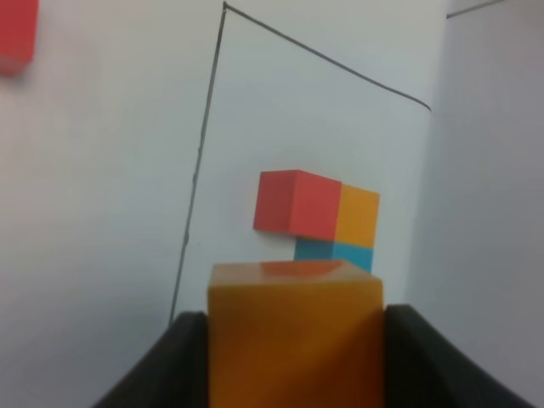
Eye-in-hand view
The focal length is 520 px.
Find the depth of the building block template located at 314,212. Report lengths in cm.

33.2 cm

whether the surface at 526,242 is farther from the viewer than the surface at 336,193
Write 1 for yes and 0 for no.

1

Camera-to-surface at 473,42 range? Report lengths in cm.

46.9 cm

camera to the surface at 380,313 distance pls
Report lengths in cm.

12.3 cm

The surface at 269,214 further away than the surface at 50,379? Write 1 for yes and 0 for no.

1

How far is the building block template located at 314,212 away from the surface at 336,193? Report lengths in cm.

2.2 cm

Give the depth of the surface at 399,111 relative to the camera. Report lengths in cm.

44.8 cm

